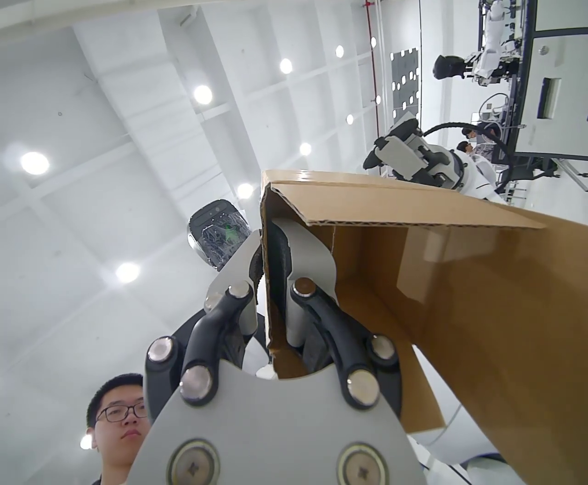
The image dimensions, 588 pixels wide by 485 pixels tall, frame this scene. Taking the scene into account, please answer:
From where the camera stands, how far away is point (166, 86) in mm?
2902

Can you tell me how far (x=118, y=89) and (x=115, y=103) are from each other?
0.176 m

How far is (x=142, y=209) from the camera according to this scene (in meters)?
3.305

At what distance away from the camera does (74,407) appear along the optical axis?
131.43 inches

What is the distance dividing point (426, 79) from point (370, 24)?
7.906 feet

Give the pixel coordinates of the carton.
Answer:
[459,294]

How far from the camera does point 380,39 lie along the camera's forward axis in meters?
6.189

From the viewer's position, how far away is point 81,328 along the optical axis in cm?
321.3

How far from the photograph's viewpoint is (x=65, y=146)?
102.22 inches

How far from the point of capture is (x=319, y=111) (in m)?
5.394

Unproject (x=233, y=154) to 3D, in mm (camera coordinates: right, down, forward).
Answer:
(-1075, -1542, 4159)

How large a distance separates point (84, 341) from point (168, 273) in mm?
1620

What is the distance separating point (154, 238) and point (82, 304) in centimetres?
140.2

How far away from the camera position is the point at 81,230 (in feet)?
9.564

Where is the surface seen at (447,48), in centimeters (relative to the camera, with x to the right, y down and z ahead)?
(430.8, -512.9, 552.5)

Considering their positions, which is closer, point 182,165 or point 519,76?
point 519,76

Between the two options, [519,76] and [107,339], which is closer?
[519,76]

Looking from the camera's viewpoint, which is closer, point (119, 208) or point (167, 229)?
point (119, 208)
